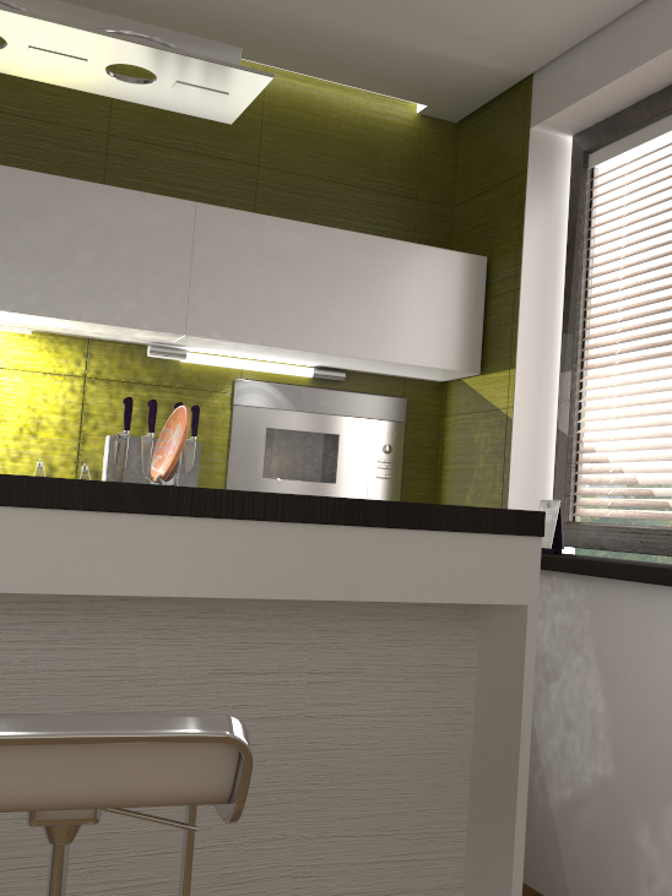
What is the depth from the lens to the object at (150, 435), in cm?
353.8
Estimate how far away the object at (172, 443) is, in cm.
241.8
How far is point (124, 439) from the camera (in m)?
3.492
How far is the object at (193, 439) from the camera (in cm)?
360.2
